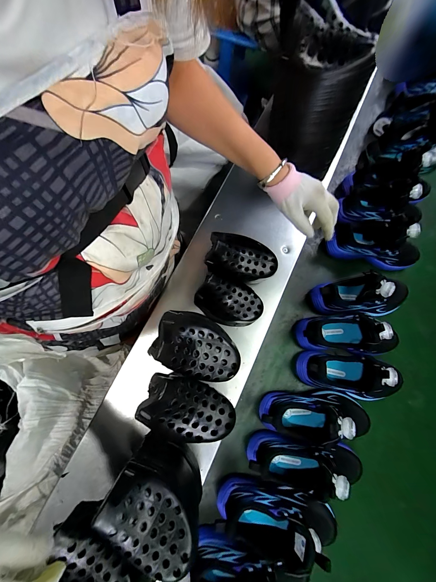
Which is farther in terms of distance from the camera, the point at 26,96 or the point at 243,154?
the point at 243,154

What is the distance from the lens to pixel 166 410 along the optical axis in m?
0.317

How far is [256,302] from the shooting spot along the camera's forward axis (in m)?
0.459

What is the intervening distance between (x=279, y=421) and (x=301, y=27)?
0.634 metres

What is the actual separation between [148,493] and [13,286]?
10.99 inches

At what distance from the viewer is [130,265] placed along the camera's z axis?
30.5 centimetres

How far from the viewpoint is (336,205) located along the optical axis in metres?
0.407

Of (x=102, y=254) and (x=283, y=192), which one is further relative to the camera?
(x=283, y=192)

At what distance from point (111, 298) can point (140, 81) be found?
0.250m

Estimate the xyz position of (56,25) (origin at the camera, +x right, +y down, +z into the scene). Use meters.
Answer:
(-0.085, -0.140, 0.127)

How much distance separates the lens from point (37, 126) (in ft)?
0.441

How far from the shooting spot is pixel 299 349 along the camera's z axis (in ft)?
1.736

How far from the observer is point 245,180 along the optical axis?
697mm

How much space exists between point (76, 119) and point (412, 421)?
2.304ft

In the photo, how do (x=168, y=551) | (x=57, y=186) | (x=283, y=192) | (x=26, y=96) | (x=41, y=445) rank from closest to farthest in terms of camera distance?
(x=26, y=96)
(x=57, y=186)
(x=168, y=551)
(x=283, y=192)
(x=41, y=445)

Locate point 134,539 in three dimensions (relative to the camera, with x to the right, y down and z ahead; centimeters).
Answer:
(-9.0, 26.8, 26.0)

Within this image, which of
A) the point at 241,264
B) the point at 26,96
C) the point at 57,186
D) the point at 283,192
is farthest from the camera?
the point at 241,264

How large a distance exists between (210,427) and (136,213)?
0.993 ft

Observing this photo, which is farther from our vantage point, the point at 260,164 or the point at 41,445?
the point at 41,445

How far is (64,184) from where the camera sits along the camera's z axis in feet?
0.517

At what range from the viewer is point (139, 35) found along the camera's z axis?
0.531 ft

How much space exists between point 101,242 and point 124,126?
0.124m

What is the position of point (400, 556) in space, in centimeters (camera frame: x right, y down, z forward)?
(35.1, 51.0, 46.4)
